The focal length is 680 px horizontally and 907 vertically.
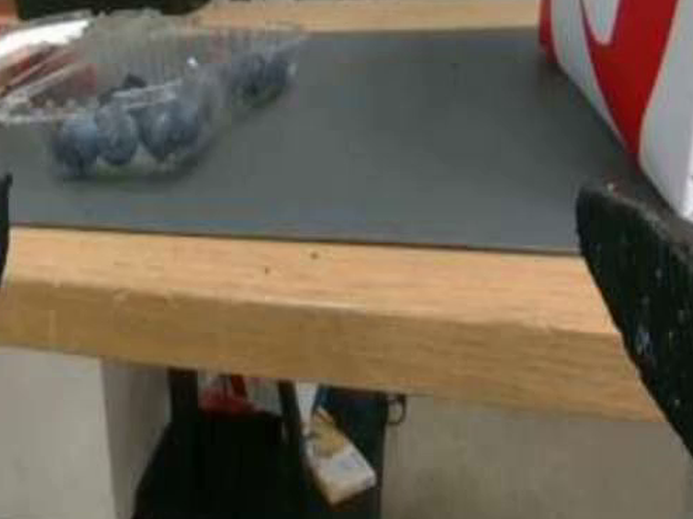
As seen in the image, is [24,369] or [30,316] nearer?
[30,316]

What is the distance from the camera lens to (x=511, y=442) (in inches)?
60.25

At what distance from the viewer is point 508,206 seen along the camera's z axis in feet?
0.91

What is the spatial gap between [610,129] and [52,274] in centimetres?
27.0

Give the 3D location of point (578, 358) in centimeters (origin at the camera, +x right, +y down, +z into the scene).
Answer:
(6.4, 2.1, 21.0)

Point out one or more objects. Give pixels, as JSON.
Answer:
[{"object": "container", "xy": [119, 82]}]

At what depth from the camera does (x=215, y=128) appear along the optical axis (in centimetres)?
34.2

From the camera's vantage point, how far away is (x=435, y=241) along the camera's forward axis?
25.0cm

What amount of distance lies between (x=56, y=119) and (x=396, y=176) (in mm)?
154

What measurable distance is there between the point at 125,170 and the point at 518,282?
17.7 centimetres

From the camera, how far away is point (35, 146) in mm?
339

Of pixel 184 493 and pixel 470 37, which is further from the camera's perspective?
pixel 184 493

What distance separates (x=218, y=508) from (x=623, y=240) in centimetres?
117.1

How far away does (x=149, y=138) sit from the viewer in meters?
0.29

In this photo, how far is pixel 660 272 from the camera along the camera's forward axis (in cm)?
10.6

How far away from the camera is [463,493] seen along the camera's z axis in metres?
1.40

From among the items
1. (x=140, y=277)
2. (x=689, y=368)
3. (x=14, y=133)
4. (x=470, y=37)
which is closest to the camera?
(x=689, y=368)

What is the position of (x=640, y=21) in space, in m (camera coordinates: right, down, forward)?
(0.114, -0.071, 0.285)
